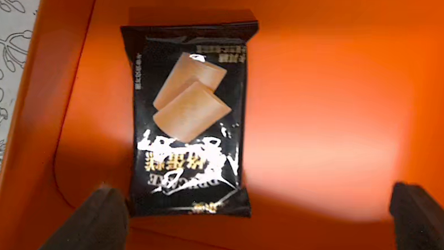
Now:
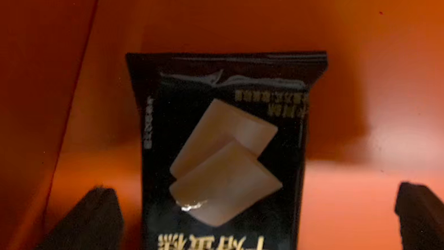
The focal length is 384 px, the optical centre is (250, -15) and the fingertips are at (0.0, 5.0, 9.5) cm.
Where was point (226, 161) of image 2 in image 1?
[192, 95]
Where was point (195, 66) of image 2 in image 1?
[169, 32]
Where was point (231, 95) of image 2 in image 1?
[194, 49]
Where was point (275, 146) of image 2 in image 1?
[225, 83]
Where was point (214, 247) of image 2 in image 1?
[185, 158]
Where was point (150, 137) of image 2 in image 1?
[139, 81]
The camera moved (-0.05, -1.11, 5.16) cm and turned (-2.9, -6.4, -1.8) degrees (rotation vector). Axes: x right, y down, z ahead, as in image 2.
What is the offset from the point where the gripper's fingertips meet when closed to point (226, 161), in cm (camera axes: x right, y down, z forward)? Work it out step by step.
Same point in image 1: (192, 95)
Lens distortion: small
Corrected for the turn = (192, 95) rotated by (2.9, 6.4, 1.8) degrees = (233, 72)
Parallax in y = 72 - 161 = -89 px
Pixels from centre = 72 - (-15) = 87 px
Depth = (focal length · move down - pixels from centre · move ahead) / parallax = (384 · (-1.11) - 87 · 5.16) / (-89) = (-426.24 - 448.92) / (-89) = -875.16 / (-89) = 9.8 cm
Right of the camera ≈ -0.6 cm
Down from the camera ≈ 4.2 cm
Offset = (right, down, depth) - fingertips = (-0.6, 4.2, 9.8) - (0.0, 5.0, 9.5) = (-0.6, -0.8, 0.3) cm
Is that point where the fingertips would close? maybe
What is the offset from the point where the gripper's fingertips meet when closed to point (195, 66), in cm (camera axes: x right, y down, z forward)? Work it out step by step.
Same point in image 1: (169, 32)
Lens distortion: small
Corrected for the turn = (169, 32) rotated by (2.9, 6.4, 1.8) degrees = (212, 10)
Parallax in y = 10 - 66 = -56 px
Pixels from centre = 10 - (-15) = 25 px
Depth = (focal length · move down - pixels from centre · move ahead) / parallax = (384 · (-1.11) - 25 · 5.16) / (-56) = (-426.24 - 129) / (-56) = -555.24 / (-56) = 9.9 cm
Right of the camera = (x - centre x) · depth / focal length = (195 - 250) · 9.9 / 384 = -1.4 cm
Down from the camera = (y - centre y) · depth / focal length = (66 - (-15)) · 9.9 / 384 = 2.1 cm
Offset = (right, down, depth) - fingertips = (-1.4, 2.1, 9.9) - (0.0, 5.0, 9.5) = (-1.4, -2.9, 0.4) cm
Is that point where the fingertips would close? no
